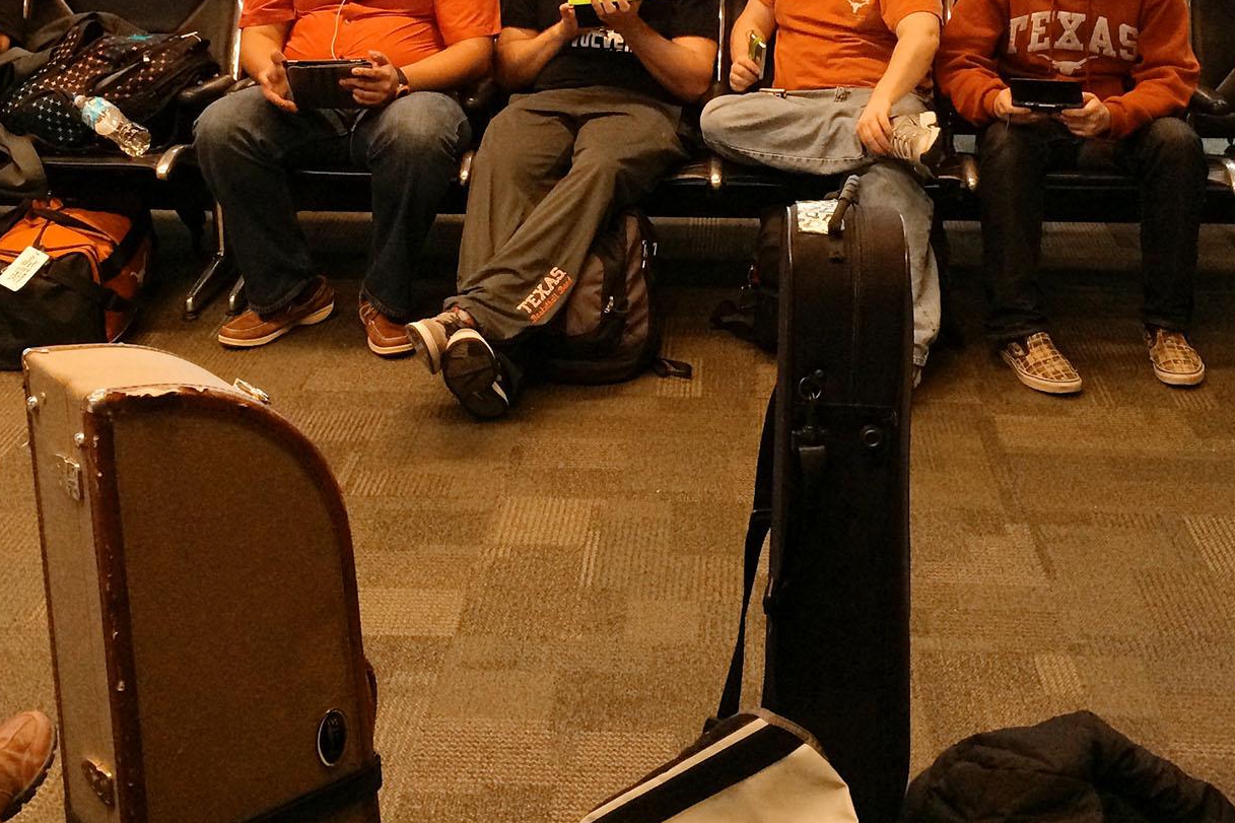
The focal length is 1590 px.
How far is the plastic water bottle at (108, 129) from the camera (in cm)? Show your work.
Edge pixels: (76, 97), (148, 151)
True span: about 21.1 cm
Apparent span = sqrt((148 - 76)^2 + (151 - 97)^2) = 90 px
Depth = focal length * true span / apparent span = 1590 * 21.1 / 90 = 372.8 cm
